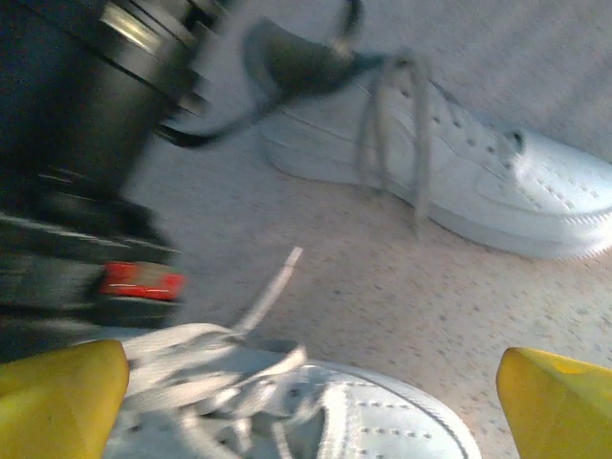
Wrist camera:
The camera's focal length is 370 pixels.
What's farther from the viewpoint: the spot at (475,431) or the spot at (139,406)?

The spot at (475,431)

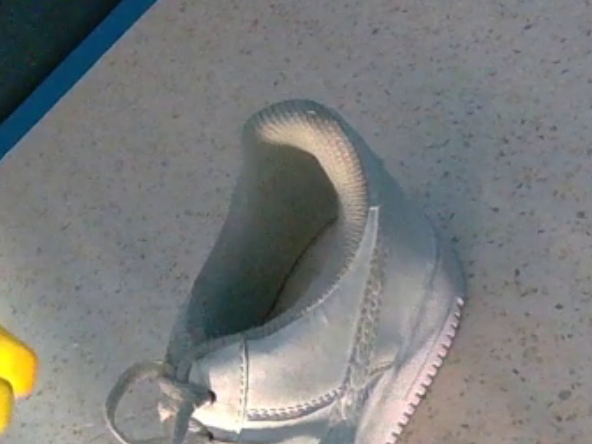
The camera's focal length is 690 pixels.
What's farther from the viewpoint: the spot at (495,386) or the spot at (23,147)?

The spot at (23,147)

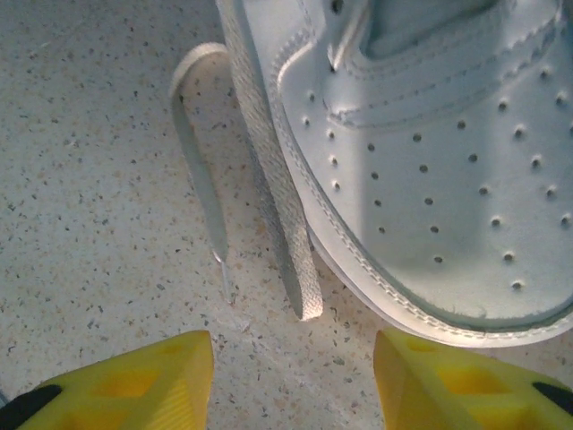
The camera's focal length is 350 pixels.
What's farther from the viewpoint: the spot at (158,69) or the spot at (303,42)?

The spot at (158,69)

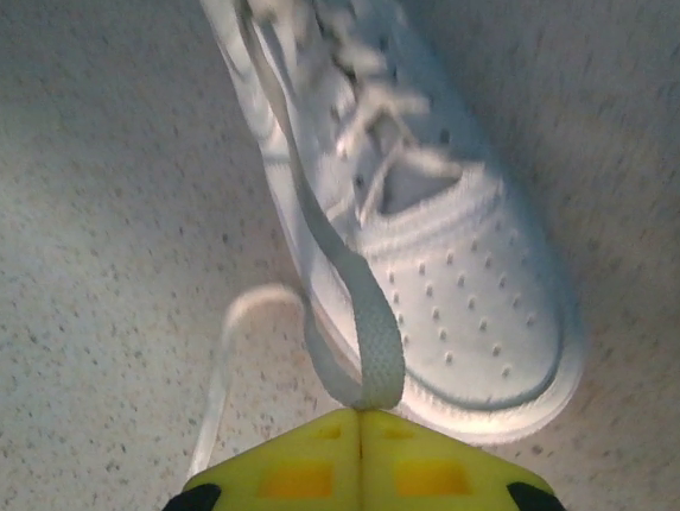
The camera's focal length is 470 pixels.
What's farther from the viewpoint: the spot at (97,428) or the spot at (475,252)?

The spot at (97,428)

